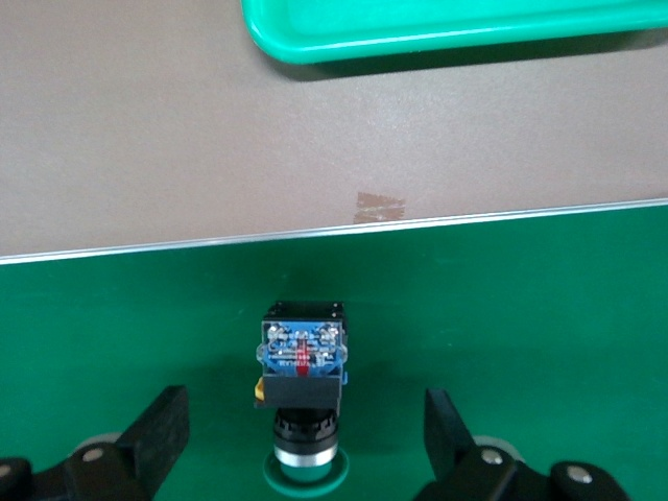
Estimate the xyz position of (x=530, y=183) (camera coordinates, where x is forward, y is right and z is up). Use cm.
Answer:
(24.2, 11.7, 4.2)

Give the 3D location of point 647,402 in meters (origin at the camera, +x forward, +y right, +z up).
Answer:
(0.185, 0.144, -0.070)

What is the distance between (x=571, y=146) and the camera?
0.237 m

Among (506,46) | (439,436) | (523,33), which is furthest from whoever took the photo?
(506,46)

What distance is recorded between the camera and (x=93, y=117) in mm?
248

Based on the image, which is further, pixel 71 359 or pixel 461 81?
pixel 461 81

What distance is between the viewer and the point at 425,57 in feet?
0.764

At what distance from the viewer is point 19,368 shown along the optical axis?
0.197 metres

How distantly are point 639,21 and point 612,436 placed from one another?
20.6 centimetres

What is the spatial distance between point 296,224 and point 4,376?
16.9 centimetres

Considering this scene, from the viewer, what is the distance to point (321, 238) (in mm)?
180

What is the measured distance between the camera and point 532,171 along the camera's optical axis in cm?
24.1

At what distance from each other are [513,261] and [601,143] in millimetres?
120

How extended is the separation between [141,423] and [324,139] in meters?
0.179

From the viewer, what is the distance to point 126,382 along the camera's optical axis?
196mm

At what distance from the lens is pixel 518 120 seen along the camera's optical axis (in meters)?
0.236

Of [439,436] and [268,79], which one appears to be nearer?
[439,436]

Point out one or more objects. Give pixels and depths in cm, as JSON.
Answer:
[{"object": "green button", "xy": [302, 402], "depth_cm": 14.8}]
